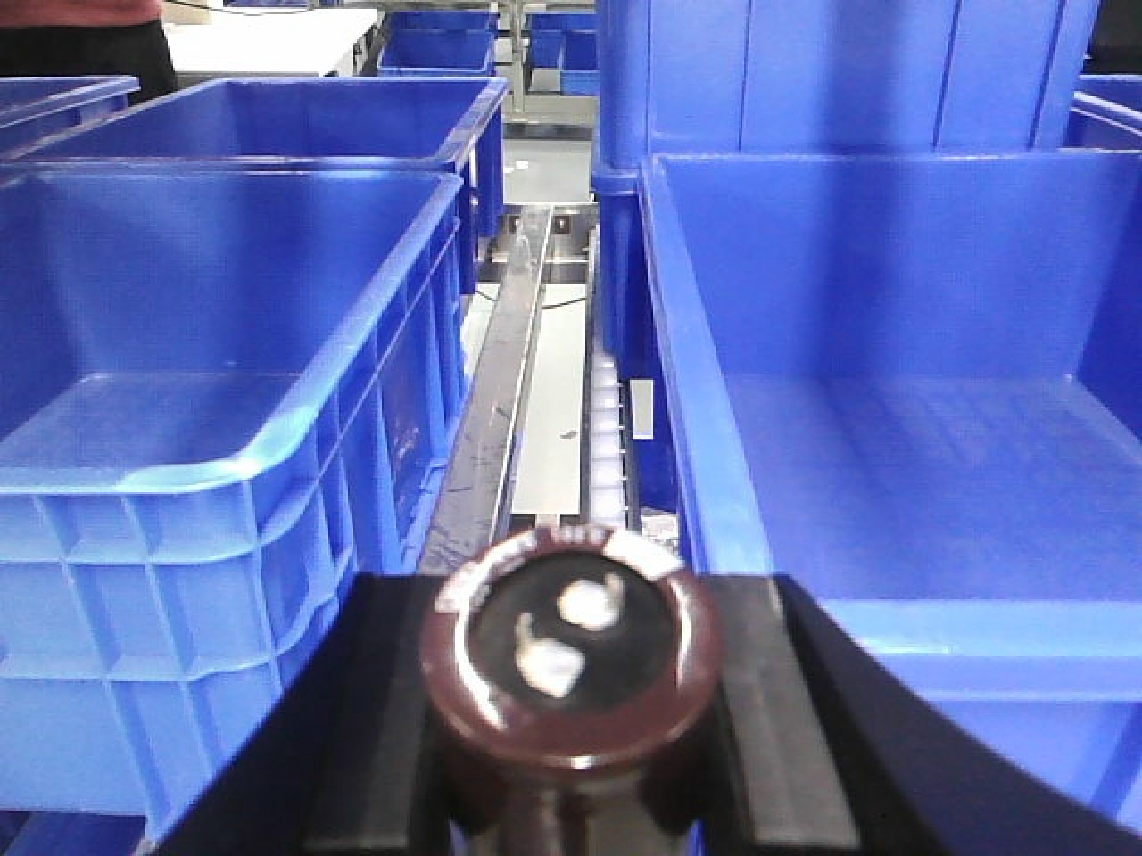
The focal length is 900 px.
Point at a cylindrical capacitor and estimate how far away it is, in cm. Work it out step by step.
Position in the image: (573, 642)
Endpoints: (429, 690), (714, 690)
Size in the image = 714 − 429 = 285 px
Real size ≈ 2.7 cm
Depth = focal length × real size ÷ size in the image = 900 × 2.7 ÷ 285 = 8.5 cm
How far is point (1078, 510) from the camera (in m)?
0.52
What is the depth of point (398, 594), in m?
0.11
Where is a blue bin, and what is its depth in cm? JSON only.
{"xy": [232, 391], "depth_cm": 66.7}
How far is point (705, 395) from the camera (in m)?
0.30
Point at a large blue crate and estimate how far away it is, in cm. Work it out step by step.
Position in the image: (700, 75)
Endpoints: (600, 83), (1073, 83)
Size in the image = 1073 − 600 = 473 px
Real size ≈ 31.5 cm
Depth = focal length × real size ÷ size in the image = 900 × 31.5 ÷ 473 = 59.9 cm
